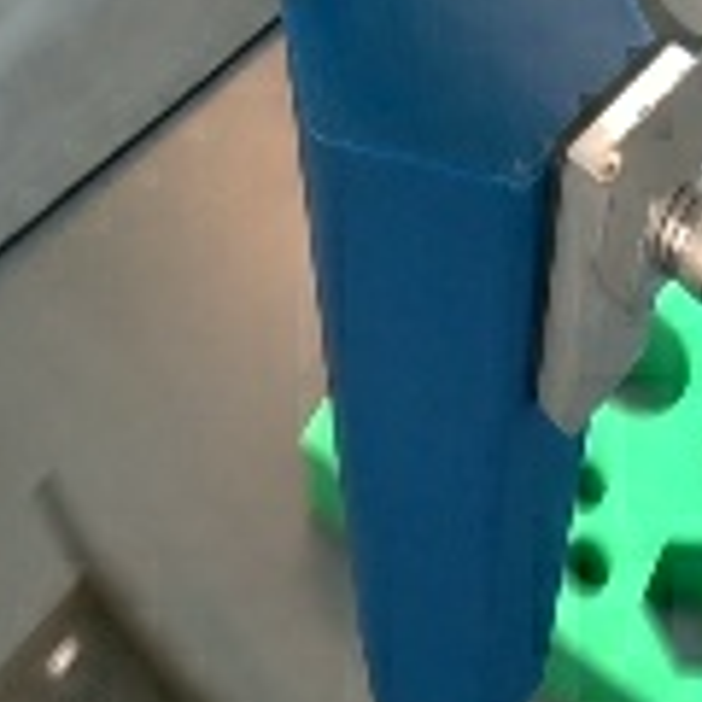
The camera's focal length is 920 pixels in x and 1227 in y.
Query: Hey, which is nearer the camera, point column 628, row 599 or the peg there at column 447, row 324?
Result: the peg there at column 447, row 324
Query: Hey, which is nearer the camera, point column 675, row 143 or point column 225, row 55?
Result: point column 675, row 143
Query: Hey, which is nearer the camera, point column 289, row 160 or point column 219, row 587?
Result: point column 219, row 587
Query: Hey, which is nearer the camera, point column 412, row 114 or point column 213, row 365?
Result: point column 412, row 114
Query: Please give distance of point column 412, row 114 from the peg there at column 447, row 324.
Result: approx. 0.024 meters
